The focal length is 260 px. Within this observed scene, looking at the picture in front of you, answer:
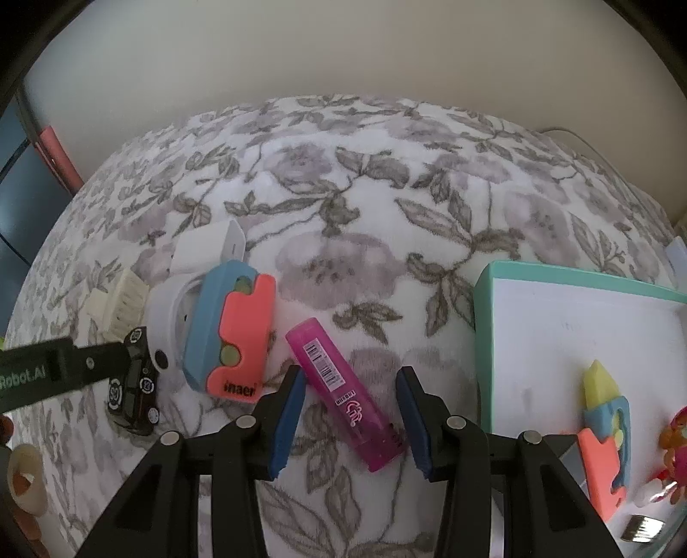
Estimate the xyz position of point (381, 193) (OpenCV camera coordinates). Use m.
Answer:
(0.024, -0.080, 0.182)

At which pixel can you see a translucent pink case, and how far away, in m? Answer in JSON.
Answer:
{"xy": [343, 391], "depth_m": 0.113}

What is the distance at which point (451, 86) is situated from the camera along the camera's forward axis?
250 mm

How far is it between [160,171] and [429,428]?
0.411m

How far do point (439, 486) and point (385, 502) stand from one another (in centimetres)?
2.6

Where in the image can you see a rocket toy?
[601,429]

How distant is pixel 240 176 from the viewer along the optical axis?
0.203 m

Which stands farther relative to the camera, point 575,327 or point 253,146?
point 253,146

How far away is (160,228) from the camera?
199 mm

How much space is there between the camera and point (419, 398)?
0.091m

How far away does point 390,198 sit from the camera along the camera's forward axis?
179 mm

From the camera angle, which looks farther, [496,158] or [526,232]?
[496,158]

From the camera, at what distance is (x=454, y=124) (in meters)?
0.230

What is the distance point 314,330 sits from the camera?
0.130 metres

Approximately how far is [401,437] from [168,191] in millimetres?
319

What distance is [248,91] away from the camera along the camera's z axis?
329 mm

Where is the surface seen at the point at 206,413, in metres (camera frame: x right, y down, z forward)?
(-0.079, 0.062, 0.123)

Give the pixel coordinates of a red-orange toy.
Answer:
(674, 437)

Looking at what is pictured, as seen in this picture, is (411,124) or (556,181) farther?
(411,124)

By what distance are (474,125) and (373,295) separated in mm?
256

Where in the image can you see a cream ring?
[25,477]
